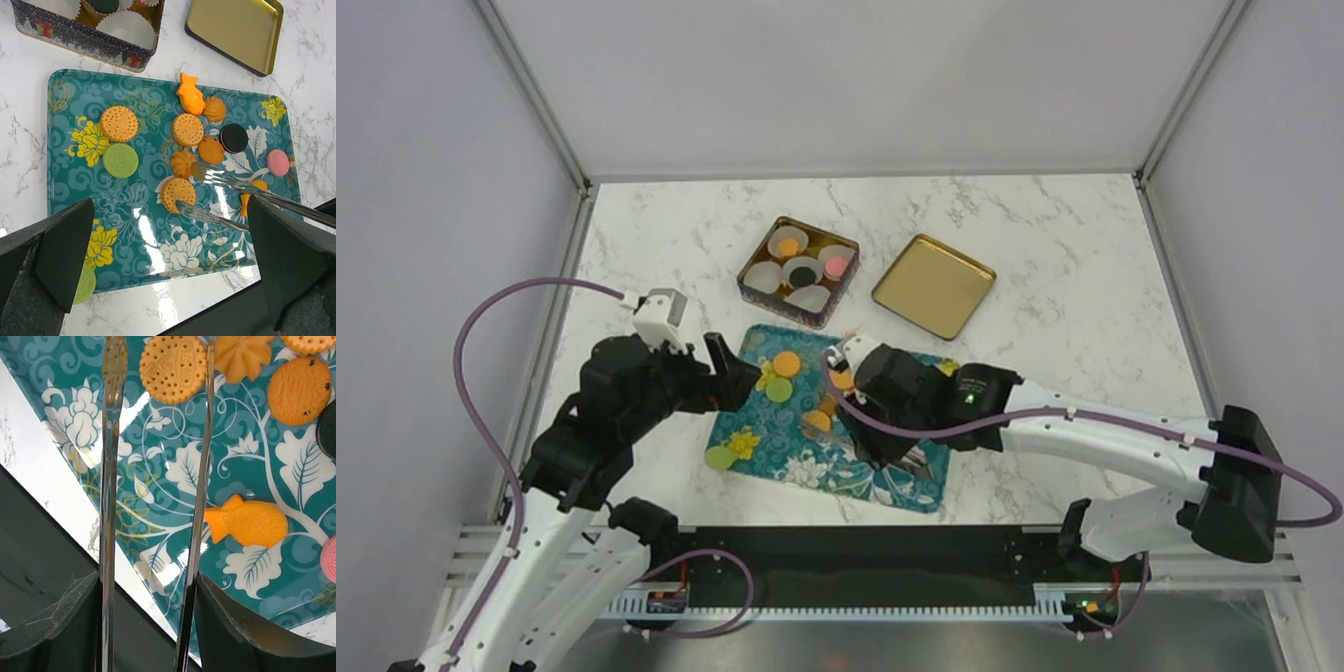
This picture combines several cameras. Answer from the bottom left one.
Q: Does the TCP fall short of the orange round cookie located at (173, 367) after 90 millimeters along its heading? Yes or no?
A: Yes
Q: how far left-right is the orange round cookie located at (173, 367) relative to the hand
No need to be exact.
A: Right 0.02 meters
